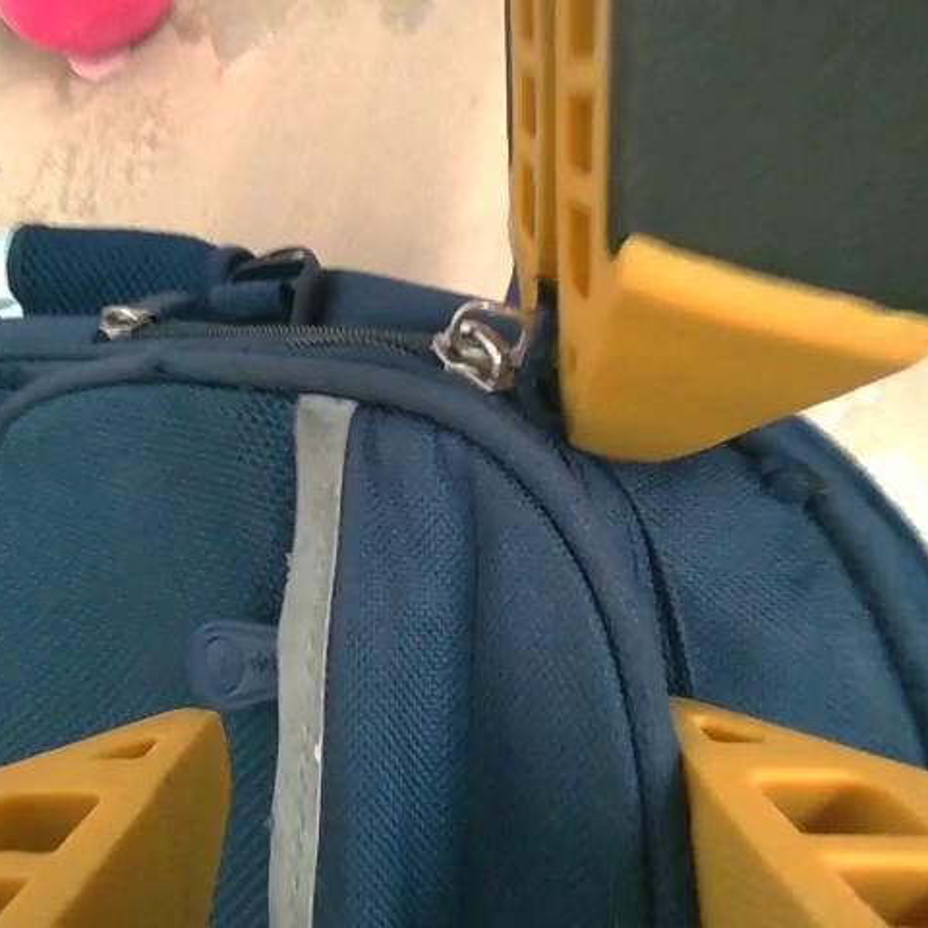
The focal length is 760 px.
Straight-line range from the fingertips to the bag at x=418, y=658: 15 millimeters.
